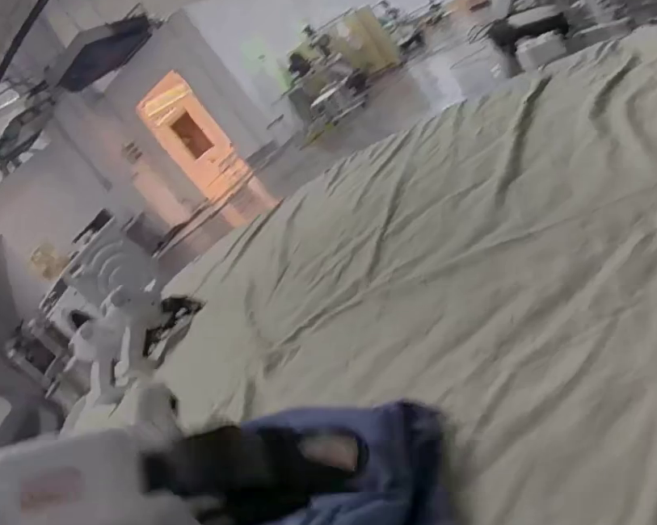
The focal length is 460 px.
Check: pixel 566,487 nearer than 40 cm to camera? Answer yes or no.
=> Yes
